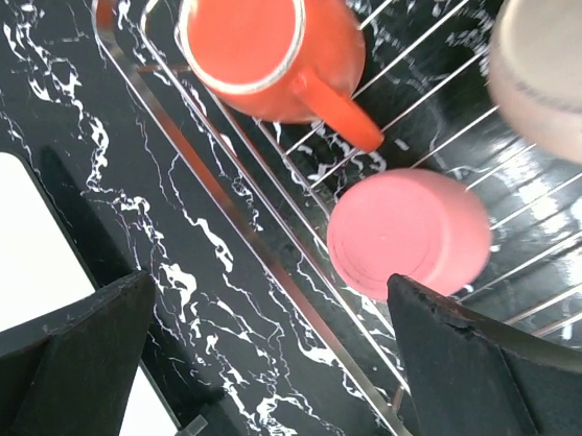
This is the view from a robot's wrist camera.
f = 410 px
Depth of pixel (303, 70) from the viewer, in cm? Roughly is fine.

About 18 cm

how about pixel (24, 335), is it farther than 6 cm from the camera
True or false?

True

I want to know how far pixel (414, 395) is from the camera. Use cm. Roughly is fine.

About 12 cm

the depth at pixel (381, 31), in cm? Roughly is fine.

About 27 cm

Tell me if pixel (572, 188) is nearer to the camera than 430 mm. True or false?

True

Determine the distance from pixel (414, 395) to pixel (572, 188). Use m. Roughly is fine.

About 0.21 m

